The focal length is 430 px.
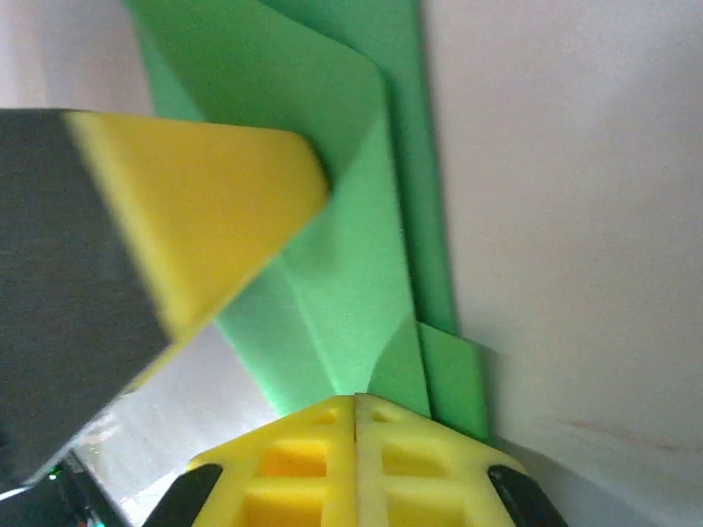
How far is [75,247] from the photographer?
2.39 inches

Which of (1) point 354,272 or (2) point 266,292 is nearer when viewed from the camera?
(1) point 354,272

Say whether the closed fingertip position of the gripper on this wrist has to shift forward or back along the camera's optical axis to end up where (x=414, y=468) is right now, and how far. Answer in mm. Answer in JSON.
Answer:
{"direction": "back", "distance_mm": 21}

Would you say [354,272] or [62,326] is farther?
[354,272]

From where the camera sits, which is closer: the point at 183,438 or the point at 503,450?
the point at 503,450

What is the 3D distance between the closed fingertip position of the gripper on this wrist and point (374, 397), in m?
0.009

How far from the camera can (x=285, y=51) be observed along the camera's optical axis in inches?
3.32

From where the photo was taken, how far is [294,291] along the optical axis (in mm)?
105

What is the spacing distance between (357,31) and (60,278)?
2.44 inches

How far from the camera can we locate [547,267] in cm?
6.5

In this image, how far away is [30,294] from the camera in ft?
0.201

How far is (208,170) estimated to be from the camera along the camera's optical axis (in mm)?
68

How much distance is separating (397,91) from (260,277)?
6.1cm

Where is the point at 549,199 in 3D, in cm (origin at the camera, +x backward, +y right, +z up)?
(-6.2, 2.9, 0.9)

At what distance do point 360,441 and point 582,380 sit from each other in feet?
0.118

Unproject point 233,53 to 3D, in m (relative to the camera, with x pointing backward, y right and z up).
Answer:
(-0.096, -0.026, 0.047)

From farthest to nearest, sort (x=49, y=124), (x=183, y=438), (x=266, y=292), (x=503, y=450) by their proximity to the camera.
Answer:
1. (x=183, y=438)
2. (x=266, y=292)
3. (x=503, y=450)
4. (x=49, y=124)

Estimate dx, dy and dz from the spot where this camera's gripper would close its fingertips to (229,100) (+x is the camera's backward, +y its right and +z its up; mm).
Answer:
(-9, -30, 73)

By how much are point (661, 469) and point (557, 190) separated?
4.3 cm

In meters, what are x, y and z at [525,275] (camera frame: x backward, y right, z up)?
(-0.067, 0.028, -0.002)

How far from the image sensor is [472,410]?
0.254 feet

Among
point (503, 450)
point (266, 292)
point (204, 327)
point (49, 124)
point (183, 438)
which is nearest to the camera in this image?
point (49, 124)

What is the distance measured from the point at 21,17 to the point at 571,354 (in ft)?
0.813

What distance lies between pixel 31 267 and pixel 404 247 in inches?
2.29

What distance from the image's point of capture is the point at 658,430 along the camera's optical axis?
6.0 cm

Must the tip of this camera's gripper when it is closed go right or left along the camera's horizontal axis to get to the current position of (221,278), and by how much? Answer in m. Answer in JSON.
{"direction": "left", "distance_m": 0.021}

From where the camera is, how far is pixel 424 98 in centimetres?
7.0
